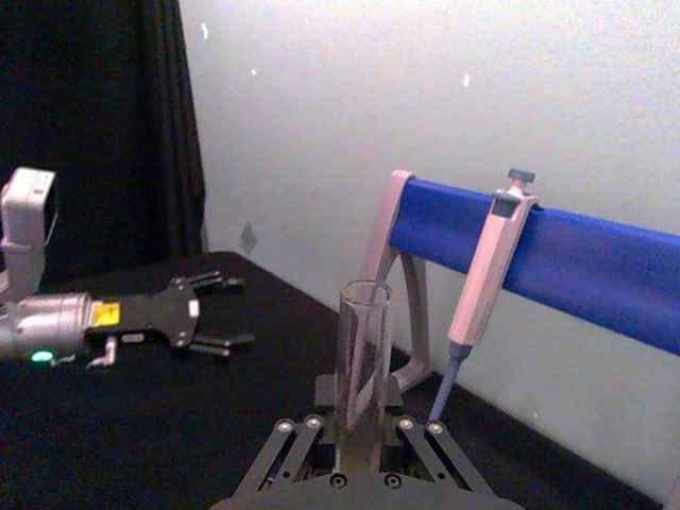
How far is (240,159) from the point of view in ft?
2.784

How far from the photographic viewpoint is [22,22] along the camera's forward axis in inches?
30.01

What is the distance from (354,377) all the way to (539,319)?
37.8 cm

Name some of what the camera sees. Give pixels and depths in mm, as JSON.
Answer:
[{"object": "test tube", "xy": [363, 335], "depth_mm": 123}, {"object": "pipette stand", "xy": [579, 260], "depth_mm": 286}, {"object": "dark curtain", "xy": [101, 128], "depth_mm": 890}, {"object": "pale wall", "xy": [425, 96], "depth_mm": 493}, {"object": "grey pipette", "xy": [488, 274], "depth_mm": 307}, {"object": "black tabletop", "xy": [139, 426], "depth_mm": 443}]

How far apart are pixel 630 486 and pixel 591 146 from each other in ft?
1.072

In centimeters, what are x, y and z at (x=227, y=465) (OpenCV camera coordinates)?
(-10.6, 20.3, 40.1)

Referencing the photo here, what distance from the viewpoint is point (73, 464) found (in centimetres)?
39.6

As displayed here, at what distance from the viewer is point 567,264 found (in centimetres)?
29.1

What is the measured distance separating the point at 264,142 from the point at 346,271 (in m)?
0.295

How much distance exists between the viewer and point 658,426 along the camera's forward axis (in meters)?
0.378

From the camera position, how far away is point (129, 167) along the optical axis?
94.8 cm

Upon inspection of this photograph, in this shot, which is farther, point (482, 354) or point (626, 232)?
point (482, 354)

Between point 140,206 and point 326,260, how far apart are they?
0.546m

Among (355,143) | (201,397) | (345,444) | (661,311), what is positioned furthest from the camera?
(355,143)

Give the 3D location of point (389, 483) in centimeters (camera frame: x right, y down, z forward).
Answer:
(1.2, 5.5, 10.0)

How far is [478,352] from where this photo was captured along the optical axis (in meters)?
0.508

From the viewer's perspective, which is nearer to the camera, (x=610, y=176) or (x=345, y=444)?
(x=345, y=444)

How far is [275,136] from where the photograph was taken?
742 mm
